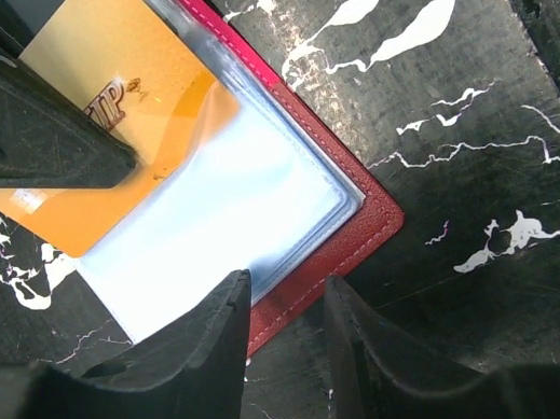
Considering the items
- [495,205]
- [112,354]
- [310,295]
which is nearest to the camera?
[495,205]

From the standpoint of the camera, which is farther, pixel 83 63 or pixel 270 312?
pixel 270 312

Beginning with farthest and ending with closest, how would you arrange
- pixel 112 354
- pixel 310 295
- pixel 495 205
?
pixel 112 354
pixel 310 295
pixel 495 205

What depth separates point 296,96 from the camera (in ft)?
0.473

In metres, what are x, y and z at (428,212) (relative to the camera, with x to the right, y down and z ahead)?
(0.044, 0.001, 0.137)

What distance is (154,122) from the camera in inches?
5.69

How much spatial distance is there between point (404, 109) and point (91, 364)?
16.2cm

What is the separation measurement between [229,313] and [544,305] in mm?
90

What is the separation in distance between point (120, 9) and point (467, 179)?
0.108 metres

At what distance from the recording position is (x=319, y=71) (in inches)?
5.55

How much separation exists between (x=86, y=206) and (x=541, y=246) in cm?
14.0

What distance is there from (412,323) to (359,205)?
1.62 inches

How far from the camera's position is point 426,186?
136 millimetres

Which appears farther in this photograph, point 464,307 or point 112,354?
point 112,354

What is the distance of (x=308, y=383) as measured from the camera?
6.34 inches

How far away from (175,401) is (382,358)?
0.120ft

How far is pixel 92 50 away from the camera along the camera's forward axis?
0.134m

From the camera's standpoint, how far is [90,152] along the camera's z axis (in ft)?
0.440

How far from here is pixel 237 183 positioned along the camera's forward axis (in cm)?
15.3

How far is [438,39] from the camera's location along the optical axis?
12.8 cm

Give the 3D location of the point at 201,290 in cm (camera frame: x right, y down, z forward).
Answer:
(-2.8, 2.9, 16.5)

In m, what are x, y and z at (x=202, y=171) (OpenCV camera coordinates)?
(-0.026, -0.012, 0.156)
